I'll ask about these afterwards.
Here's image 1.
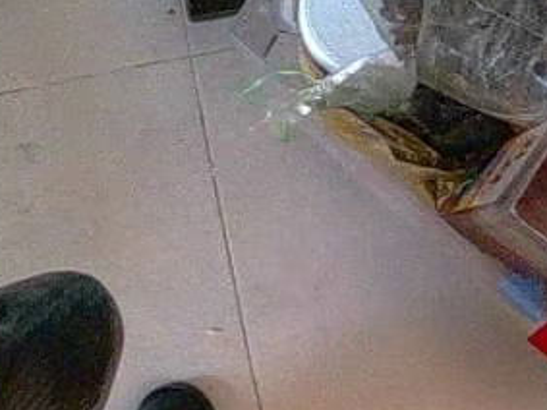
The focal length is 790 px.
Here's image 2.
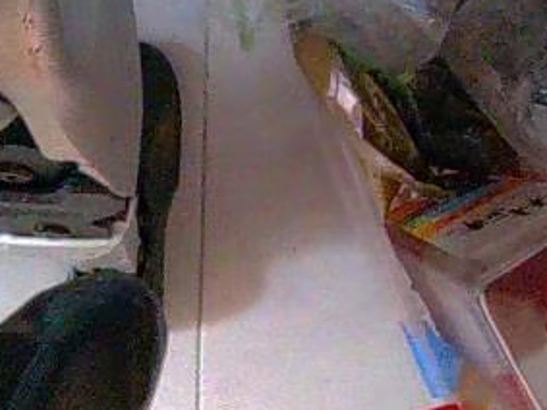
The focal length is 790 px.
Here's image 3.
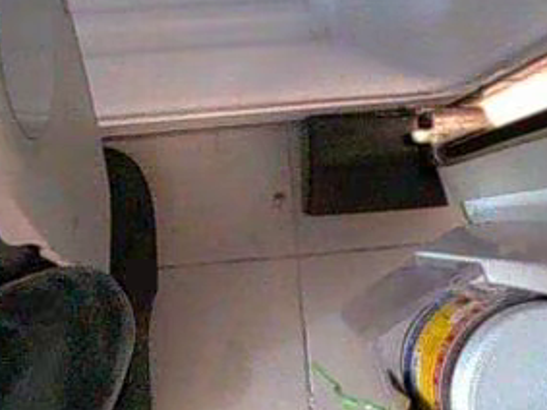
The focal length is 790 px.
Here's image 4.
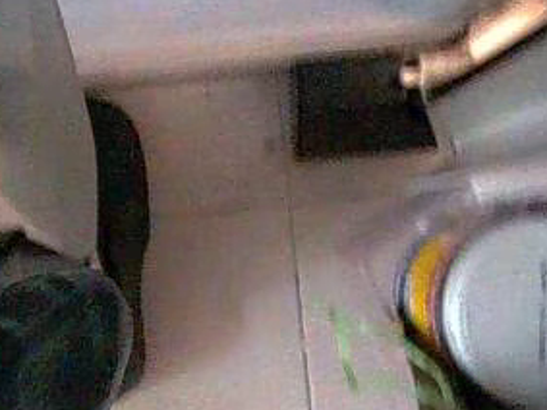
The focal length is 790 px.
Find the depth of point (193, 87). About 67.0 centimeters
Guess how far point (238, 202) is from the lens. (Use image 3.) About 64.7 centimeters
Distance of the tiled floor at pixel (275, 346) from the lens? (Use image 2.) About 61.5 centimeters
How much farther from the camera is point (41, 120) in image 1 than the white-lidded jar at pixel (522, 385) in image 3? 12.2 centimeters
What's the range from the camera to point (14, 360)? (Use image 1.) About 7.4 centimeters
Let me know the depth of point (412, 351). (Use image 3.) About 65.2 centimeters
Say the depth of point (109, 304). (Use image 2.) About 8.9 centimeters
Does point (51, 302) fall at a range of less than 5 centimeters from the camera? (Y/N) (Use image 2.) N
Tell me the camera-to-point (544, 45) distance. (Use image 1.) About 44.1 centimeters
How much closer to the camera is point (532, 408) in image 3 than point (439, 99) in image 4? 11.7 centimeters
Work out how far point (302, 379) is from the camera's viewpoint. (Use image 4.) About 63.7 centimeters
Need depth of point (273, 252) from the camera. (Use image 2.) About 62.1 centimeters
